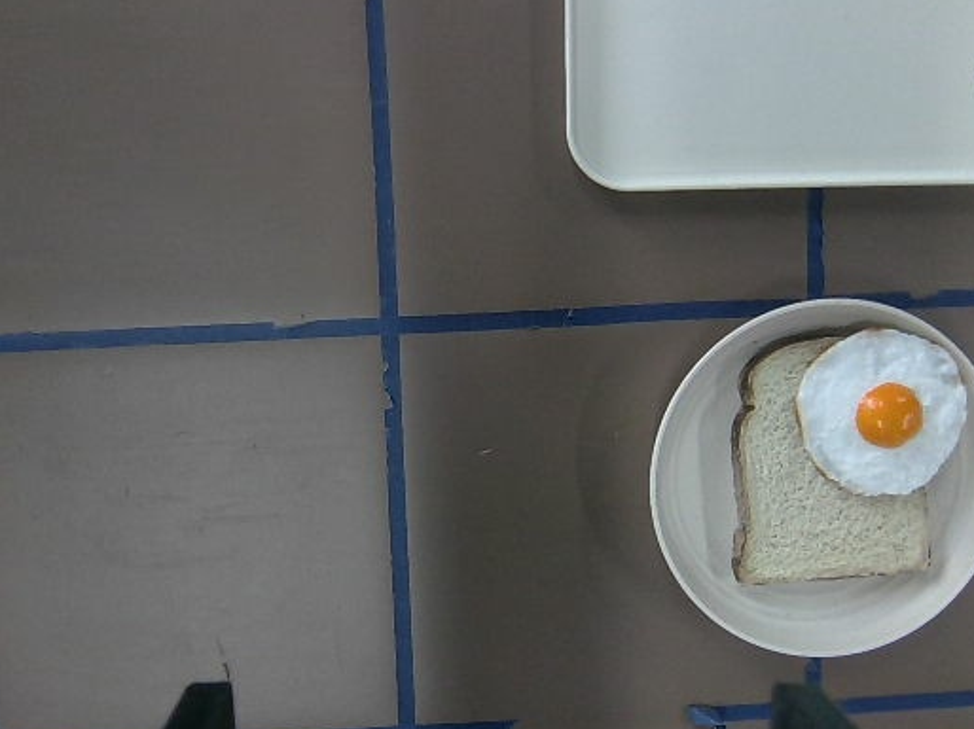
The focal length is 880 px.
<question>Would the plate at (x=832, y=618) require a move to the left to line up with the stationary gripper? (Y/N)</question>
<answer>Y</answer>
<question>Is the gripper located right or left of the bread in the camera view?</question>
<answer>left</answer>
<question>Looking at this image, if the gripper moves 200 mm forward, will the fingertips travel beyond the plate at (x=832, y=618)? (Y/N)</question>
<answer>N</answer>
